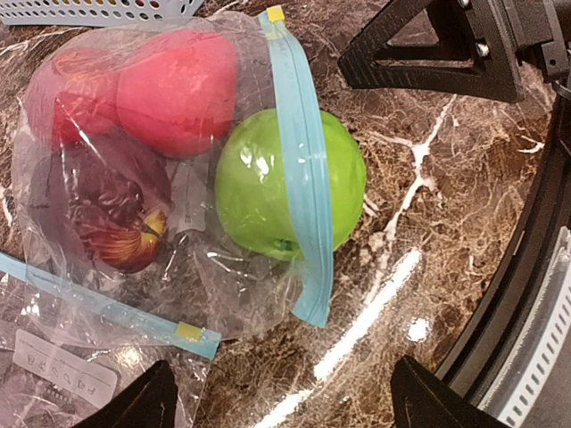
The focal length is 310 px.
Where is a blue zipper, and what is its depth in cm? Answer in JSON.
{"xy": [302, 137], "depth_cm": 9.3}
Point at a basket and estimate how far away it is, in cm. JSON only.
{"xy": [87, 15], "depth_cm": 20.6}
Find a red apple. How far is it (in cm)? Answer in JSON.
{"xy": [179, 82], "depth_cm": 13.7}
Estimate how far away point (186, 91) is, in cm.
13.9
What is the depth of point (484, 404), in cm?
16.9
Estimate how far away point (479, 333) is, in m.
0.185
